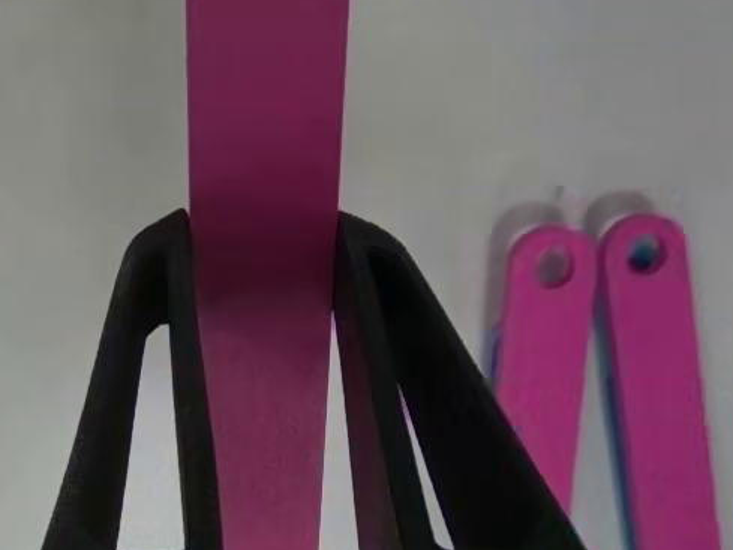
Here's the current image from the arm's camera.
How far do you reckon the pink strip seen at (270, 203) is from pixel (691, 286)? (Unit: cm) Tell me briefly. Best guess: 13.8 cm.
Which is closest to the camera between pixel (2, 198) and the pink strip seen at (270, 203)? Tell me briefly. The pink strip seen at (270, 203), I think.
What is the direct line distance between pixel (2, 198) and pixel (110, 209)? (Unit: cm) Tell me briefly. It's about 2.3 cm.
